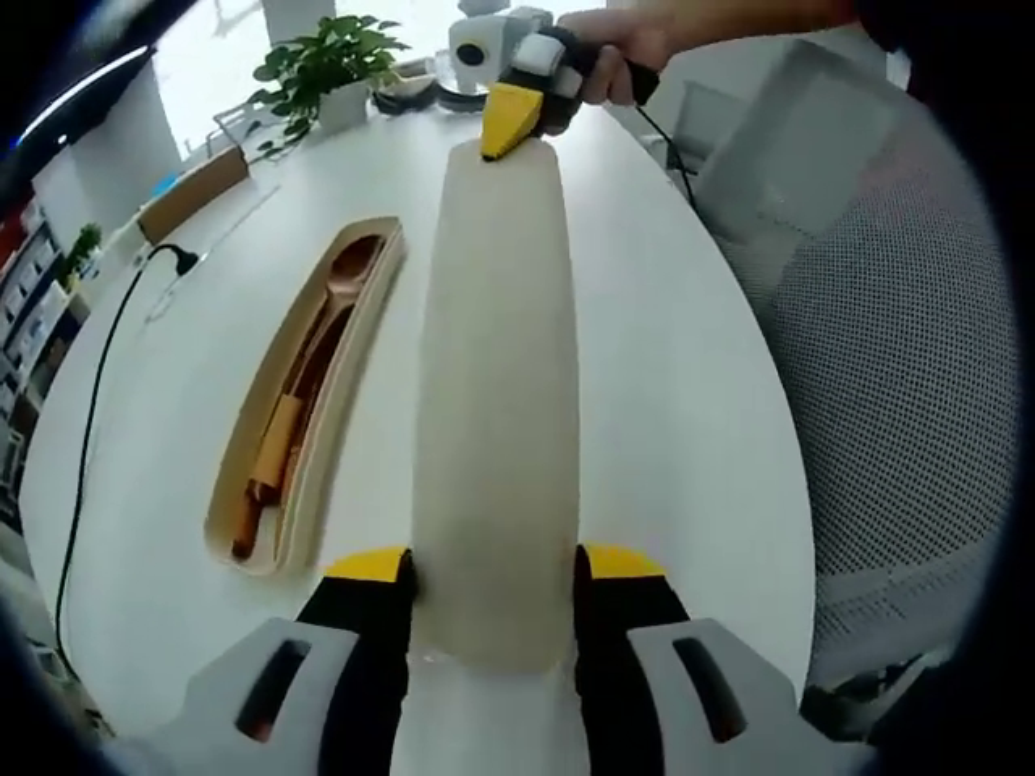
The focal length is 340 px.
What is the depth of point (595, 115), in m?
0.559
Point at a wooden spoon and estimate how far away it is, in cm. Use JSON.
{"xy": [350, 277], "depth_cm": 18.9}
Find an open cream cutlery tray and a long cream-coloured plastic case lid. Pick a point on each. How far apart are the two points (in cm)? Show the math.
Open cream cutlery tray: at (306, 404), depth ≈ 15.0 cm
Long cream-coloured plastic case lid: at (492, 404), depth ≈ 10.2 cm
Difference in the image plane ≈ 9.6 cm
Depth difference = 15.0 - 10.2 = 4.8 cm
Distance = √(difference in the image plane² + depth difference²) = √(9.6² + 4.8²) = 10.7 cm
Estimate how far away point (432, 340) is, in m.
0.112
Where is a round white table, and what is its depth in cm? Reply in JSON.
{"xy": [680, 404], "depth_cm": 15.8}
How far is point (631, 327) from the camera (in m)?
0.186
